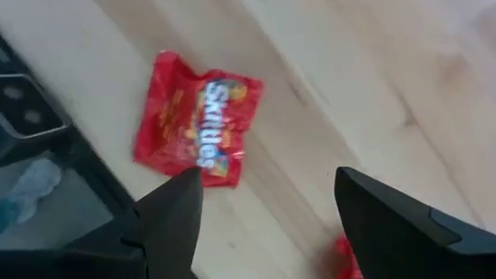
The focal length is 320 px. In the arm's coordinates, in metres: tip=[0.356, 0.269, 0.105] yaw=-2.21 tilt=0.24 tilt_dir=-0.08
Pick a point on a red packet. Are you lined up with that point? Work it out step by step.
Red packet: at (200, 106)
Spot straight below the gripper: (284, 133)
Error right in the picture: about -0.051 m
Error up in the picture: about 0.018 m
Picture right, in the arm's axes = (cos(yaw), sin(yaw)) = (cos(-2.21), sin(-2.21)) = (-0.597, -0.803)
Picture up, in the arm's axes = (-sin(yaw), cos(yaw)) = (0.803, -0.597)
Move = error right * picture right + error up * picture up = -0.051 * (-0.597, -0.803) + 0.018 * (0.803, -0.597) = (0.045, 0.030) m
Goal = tip + move = (0.356, 0.269) + (0.045, 0.030) = (0.401, 0.299) m
Length of the move = sqrt(0.045^2 + 0.030^2) = 0.054 m
Lined up (within 0.02 m)? 0.054 >= 0.02, so no
